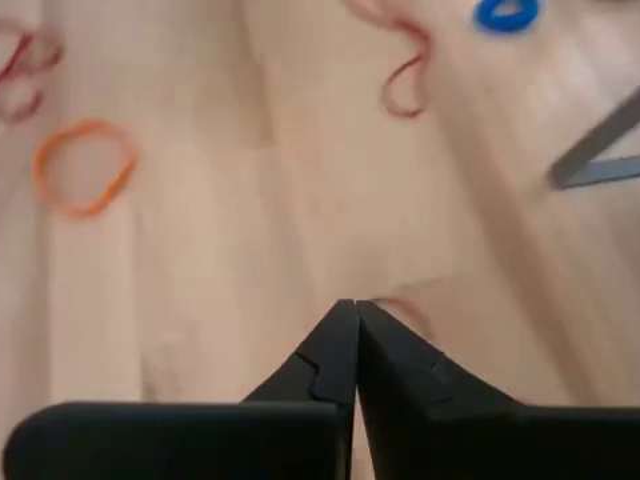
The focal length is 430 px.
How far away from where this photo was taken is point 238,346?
220mm

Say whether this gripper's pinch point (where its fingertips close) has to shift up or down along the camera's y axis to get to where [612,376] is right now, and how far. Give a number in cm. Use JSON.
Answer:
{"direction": "down", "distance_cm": 5.6}

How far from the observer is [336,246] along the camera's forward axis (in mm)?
248

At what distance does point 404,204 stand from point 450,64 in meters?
0.127

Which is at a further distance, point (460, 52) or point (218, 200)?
point (460, 52)

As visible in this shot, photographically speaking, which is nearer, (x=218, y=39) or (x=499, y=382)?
(x=499, y=382)

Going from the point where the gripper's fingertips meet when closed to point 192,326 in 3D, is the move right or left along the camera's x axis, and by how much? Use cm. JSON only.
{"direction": "left", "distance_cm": 7.6}

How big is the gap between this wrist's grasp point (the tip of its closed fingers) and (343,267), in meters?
0.134

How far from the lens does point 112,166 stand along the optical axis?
25.4 centimetres

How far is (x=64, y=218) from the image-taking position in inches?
9.37

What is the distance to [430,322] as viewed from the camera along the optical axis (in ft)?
0.773

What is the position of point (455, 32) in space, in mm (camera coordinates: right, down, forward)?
(104, -159, 330)

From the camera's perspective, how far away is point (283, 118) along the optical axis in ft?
0.920

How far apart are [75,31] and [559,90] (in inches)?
13.63

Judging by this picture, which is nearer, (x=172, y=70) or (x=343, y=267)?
(x=343, y=267)

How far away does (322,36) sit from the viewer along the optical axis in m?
0.313

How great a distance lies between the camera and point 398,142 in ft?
0.926

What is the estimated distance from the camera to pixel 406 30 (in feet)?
1.066

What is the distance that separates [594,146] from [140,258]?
0.858 ft

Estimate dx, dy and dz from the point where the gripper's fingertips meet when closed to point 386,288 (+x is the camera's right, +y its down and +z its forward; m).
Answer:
(0.026, 0.008, 0.132)

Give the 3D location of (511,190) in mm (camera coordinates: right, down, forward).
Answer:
(123, -32, 277)

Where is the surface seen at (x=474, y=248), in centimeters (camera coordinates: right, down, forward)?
(9.2, 0.5, 25.7)

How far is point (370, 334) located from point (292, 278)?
0.155m

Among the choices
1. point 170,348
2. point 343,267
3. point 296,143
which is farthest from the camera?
point 296,143

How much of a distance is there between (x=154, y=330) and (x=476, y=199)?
20.3 cm

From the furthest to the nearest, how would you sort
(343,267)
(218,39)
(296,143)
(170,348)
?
(218,39) → (296,143) → (343,267) → (170,348)

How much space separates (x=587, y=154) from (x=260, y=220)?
195mm
